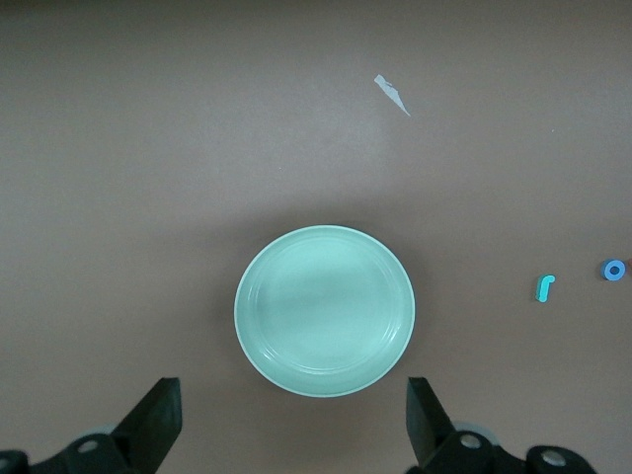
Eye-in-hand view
State which side of the image the paper scrap should be moved toward to align with the gripper.
Left.
Within the camera frame, is the paper scrap situated up or down from the mint-green plate @ (326, 300)?
Up.
Please indicate whether the gripper jaws are to the right or left of the mint-green plate @ (326, 300) in the image.
Left.
Would the fingertips overshoot the level of the paper scrap were the gripper moved 400 mm forward along its axis? (Y/N)
Y.
